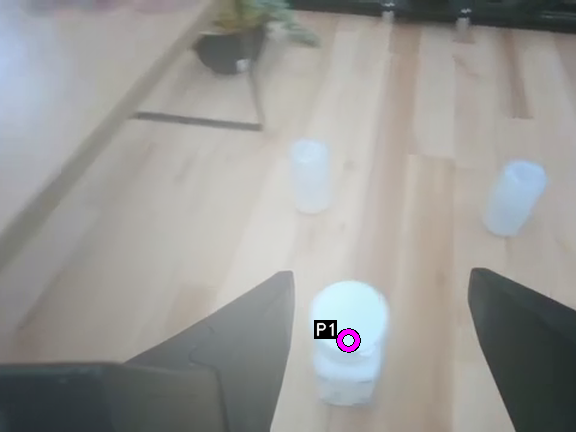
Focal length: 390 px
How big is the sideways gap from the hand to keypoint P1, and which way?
0.9 centimetres left.

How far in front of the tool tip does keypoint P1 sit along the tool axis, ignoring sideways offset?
6.1 centimetres.

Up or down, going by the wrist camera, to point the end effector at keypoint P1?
Down.

